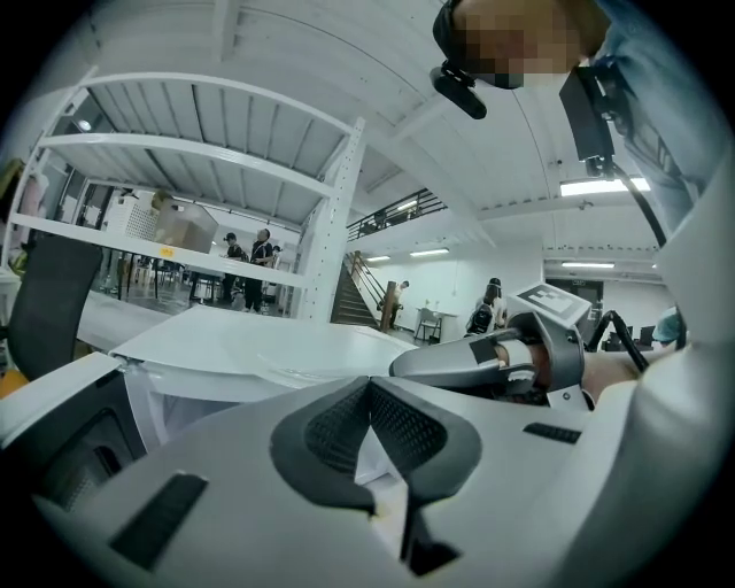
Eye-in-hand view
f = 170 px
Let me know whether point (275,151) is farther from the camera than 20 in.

yes

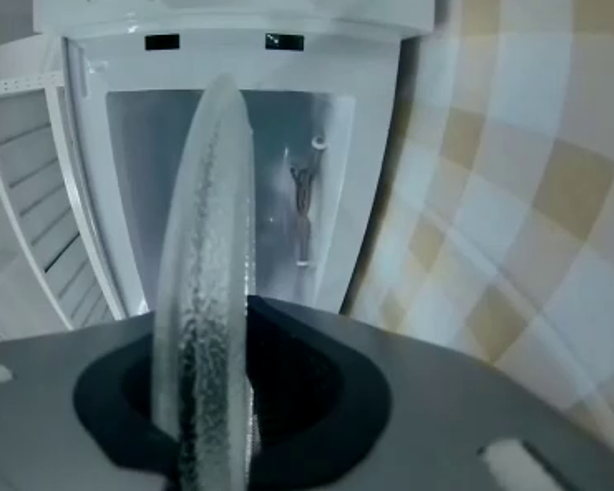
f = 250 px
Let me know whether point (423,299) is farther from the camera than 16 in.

no

